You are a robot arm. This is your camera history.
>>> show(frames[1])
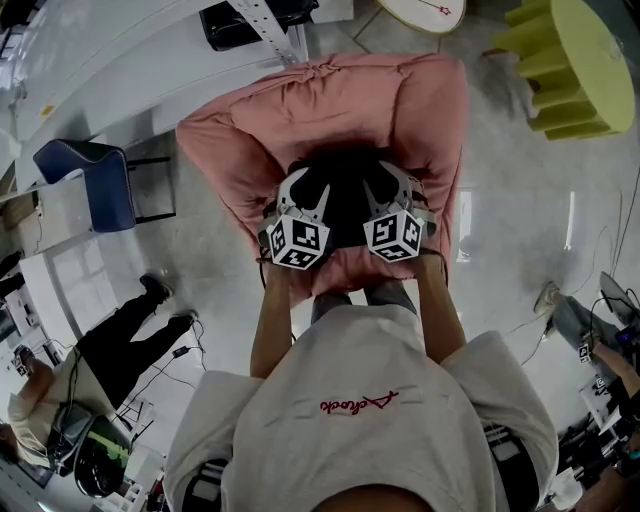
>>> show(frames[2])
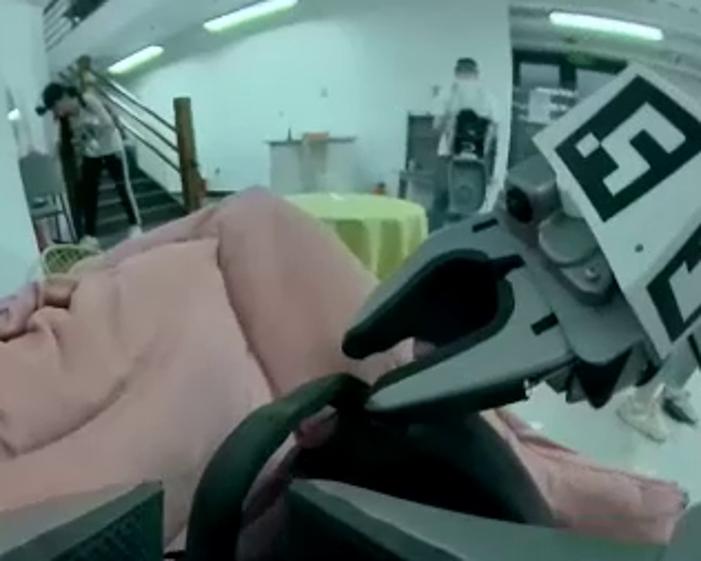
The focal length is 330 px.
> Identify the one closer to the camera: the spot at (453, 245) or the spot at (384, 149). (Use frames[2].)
the spot at (453, 245)
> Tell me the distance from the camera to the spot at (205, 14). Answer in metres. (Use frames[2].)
3.353 metres
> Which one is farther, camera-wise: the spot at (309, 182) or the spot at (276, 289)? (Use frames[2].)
the spot at (309, 182)
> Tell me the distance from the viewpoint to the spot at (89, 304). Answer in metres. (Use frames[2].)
0.188 metres
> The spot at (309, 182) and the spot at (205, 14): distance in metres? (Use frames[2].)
2.519 metres
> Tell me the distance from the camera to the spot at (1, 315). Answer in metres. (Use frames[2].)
0.148 metres
